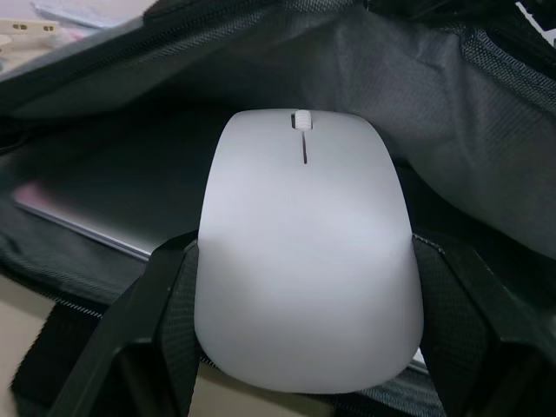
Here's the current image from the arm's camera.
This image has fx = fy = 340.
- Along the viewing direction, how far away is the white mouse at (307, 253)?
A. 76 mm B. 200 mm C. 123 mm D. 325 mm
- A
- The surface at (387, 338) vs the surface at (275, 154), which is nearer the lens?
A. the surface at (387, 338) B. the surface at (275, 154)
- A
- please estimate depth for the surface at (451, 254)
A. 71 mm B. 239 mm C. 438 mm D. 130 mm
- A
- So how far is the white mouse at (307, 253) from the surface at (451, 254)?
A. 30 mm B. 63 mm
- A
